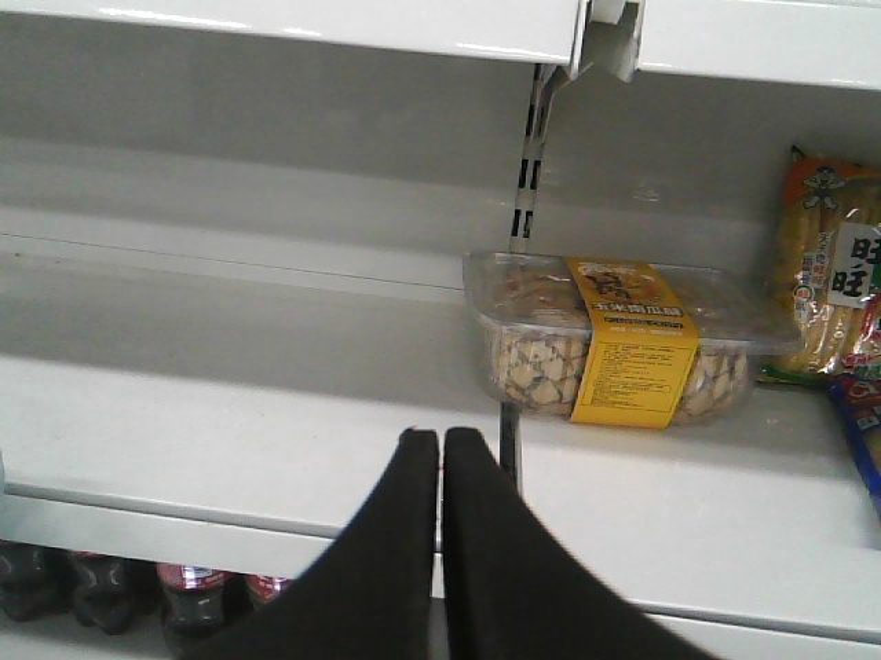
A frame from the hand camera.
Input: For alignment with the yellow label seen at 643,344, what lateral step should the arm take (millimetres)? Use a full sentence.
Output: Lining my fingers up with the yellow label seen at 643,344 takes a sideways move of 145 millimetres to the right.
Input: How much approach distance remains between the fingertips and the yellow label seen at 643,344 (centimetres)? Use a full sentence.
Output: Measured along the approach axis, the fingertips are short of the yellow label seen at 643,344 by 32.7 centimetres.
